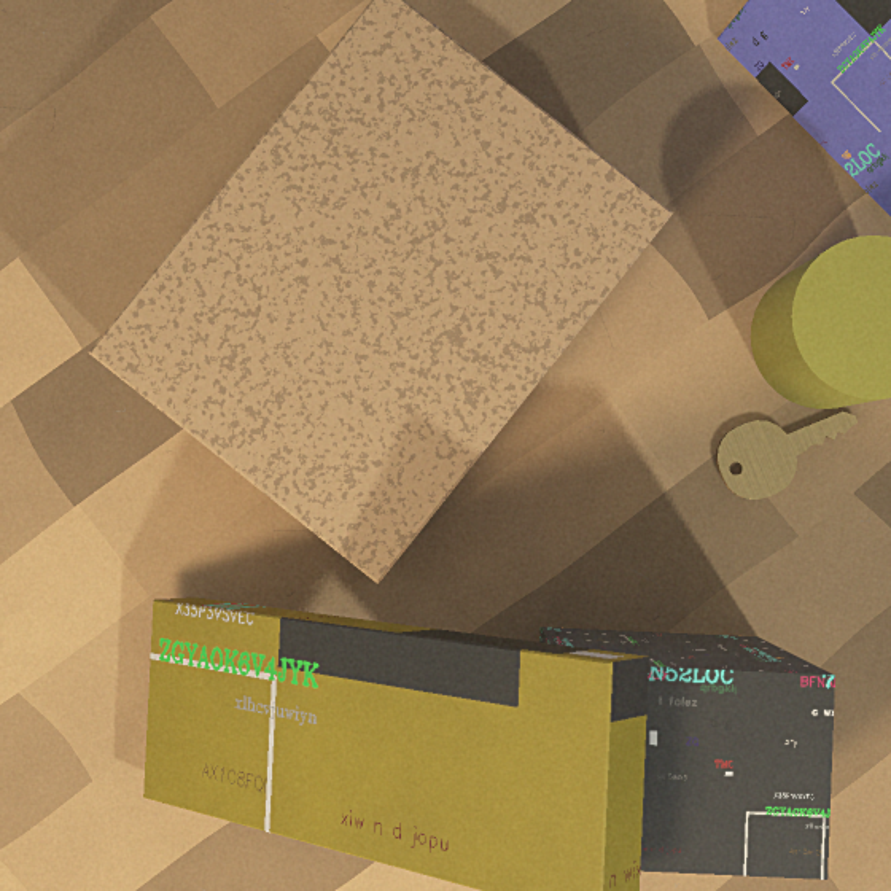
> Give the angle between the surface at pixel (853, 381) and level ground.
0 degrees
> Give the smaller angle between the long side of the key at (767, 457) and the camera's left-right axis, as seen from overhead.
22 degrees
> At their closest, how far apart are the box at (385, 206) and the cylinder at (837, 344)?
3.9 centimetres
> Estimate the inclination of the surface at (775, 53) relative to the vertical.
23 degrees
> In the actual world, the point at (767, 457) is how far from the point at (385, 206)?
14.1 centimetres
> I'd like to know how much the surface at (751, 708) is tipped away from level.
0 degrees
